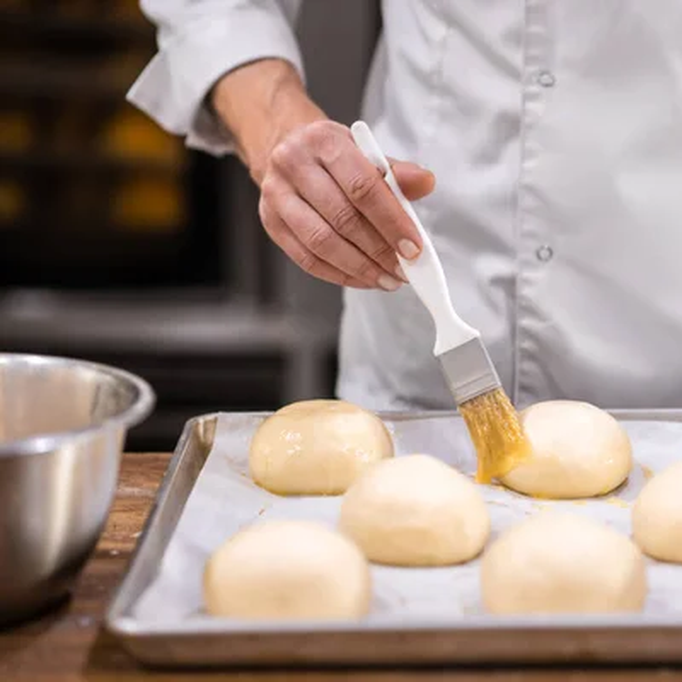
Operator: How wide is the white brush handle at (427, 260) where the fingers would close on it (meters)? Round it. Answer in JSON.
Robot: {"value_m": 0.02}
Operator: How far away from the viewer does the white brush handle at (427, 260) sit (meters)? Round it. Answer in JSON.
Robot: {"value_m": 1.14}
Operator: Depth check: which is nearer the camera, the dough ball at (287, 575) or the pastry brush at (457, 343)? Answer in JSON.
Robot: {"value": "dough ball"}
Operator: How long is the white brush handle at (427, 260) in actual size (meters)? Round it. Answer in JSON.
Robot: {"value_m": 0.14}
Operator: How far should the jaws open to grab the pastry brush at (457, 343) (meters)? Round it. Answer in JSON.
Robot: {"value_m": 0.03}
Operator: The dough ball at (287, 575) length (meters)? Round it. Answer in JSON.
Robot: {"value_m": 0.08}
